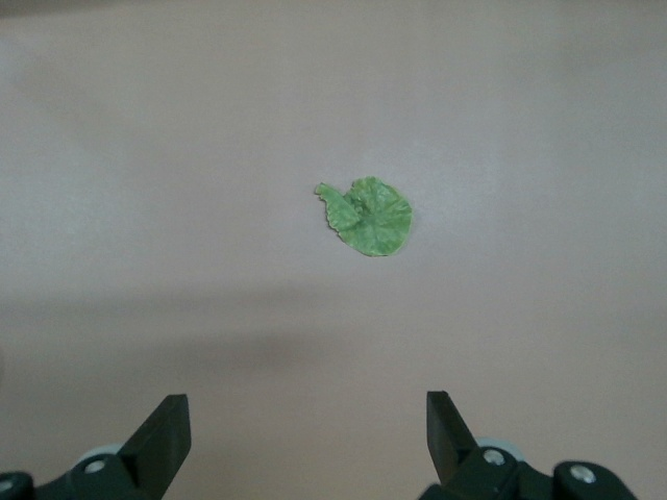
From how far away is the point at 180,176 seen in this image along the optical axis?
58.2 centimetres

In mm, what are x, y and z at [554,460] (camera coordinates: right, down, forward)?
(329, 314, 599)

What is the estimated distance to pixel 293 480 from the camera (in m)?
0.60

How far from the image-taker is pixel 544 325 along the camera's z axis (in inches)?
23.23

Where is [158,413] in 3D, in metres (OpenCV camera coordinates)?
(-0.059, 0.054, 0.133)

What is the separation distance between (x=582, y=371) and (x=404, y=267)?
0.31 metres

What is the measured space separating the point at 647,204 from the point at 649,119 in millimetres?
123

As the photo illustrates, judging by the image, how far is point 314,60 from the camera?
57.5 cm

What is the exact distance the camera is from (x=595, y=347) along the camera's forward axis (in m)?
0.59

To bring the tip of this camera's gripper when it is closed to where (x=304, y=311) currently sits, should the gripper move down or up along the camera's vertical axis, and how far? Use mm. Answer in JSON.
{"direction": "down", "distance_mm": 28}

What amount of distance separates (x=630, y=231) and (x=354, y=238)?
1.321 ft

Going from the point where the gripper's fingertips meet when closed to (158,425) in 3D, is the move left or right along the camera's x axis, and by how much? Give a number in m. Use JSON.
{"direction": "left", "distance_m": 0.044}

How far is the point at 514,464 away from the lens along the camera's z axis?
0.332ft

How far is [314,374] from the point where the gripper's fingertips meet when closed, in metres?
0.45

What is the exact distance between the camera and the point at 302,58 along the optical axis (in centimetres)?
57.5

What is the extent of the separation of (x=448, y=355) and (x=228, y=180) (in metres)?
0.41

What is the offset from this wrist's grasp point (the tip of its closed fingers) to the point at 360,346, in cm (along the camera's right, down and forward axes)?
(4.6, 7.9, 42.8)

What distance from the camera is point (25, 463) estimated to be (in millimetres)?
601

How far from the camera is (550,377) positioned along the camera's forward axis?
593 millimetres

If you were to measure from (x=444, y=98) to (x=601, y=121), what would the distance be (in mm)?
231

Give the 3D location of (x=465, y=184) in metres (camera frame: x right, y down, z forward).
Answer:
(0.187, -0.097, 0.582)

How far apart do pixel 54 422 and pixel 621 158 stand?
922 mm
